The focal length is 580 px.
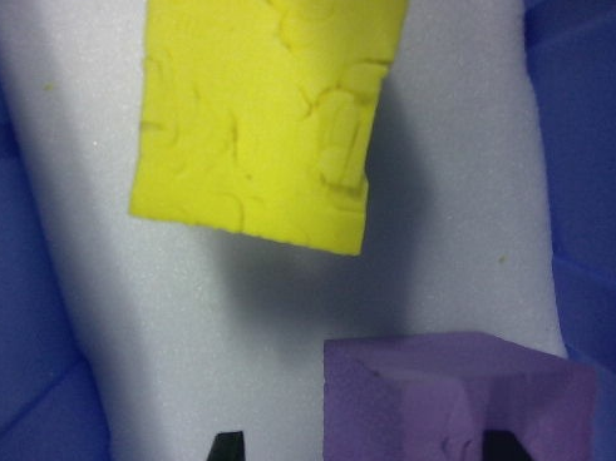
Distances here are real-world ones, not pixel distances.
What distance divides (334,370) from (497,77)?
0.362 feet

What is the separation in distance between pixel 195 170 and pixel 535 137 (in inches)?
4.72

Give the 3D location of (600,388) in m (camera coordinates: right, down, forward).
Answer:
(0.096, 0.052, 0.187)

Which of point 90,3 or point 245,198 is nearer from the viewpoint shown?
point 245,198

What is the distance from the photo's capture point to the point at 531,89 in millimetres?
193

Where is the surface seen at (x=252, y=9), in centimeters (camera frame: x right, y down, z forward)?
(-1.2, -4.9, 13.1)

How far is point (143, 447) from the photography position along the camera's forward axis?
20.7 cm

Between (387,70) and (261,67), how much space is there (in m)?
0.028

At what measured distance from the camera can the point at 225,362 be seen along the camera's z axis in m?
0.203

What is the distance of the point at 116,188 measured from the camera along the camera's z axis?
7.69 inches

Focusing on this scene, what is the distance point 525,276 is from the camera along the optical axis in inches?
7.93

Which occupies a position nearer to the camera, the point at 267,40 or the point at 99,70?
the point at 267,40

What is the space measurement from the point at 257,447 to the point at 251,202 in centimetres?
11.1

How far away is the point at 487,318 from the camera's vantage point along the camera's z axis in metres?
0.203

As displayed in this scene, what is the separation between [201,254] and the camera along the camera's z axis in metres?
0.199

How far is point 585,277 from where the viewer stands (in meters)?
0.182

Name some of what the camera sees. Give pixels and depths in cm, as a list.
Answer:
- purple block [453,439]: 13.2 cm
- yellow block [264,113]: 13.4 cm
